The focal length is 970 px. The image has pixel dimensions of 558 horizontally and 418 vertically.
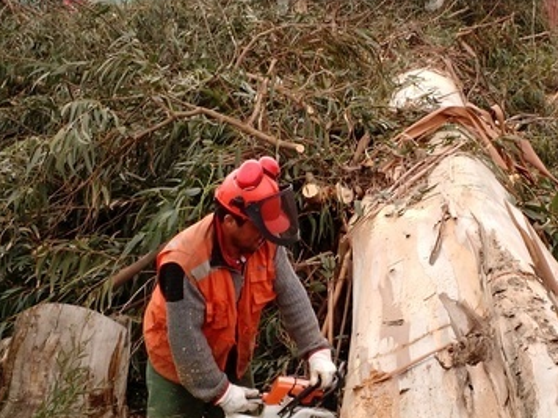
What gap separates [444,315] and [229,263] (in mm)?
735

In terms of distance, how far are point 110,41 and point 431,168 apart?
10.6ft

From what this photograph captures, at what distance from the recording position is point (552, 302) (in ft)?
10.1

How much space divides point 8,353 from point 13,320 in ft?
1.56

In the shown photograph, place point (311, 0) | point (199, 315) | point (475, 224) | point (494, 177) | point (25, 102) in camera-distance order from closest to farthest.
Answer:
point (199, 315), point (475, 224), point (494, 177), point (25, 102), point (311, 0)

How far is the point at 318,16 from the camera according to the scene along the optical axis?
722 cm

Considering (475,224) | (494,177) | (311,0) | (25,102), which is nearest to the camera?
(475,224)

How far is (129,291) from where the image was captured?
15.8 feet

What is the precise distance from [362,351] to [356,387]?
0.23 metres

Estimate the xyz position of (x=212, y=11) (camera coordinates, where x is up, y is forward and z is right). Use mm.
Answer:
(1367, 6827, -463)

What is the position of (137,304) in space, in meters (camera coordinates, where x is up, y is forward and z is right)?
(-0.47, 4.78, -0.70)

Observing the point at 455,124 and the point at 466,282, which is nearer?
the point at 466,282

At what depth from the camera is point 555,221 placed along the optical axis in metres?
4.77

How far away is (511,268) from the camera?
131 inches

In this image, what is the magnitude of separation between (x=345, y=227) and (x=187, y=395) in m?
1.58

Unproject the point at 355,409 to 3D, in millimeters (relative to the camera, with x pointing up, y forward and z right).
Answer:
(-608, 2922, 231)

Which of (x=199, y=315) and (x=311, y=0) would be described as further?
(x=311, y=0)

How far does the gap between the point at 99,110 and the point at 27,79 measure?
86.8 inches

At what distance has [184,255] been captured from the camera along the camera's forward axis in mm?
3017

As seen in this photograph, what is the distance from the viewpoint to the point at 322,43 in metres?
6.14

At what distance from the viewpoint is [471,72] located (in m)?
8.01

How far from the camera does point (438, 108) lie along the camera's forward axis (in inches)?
218
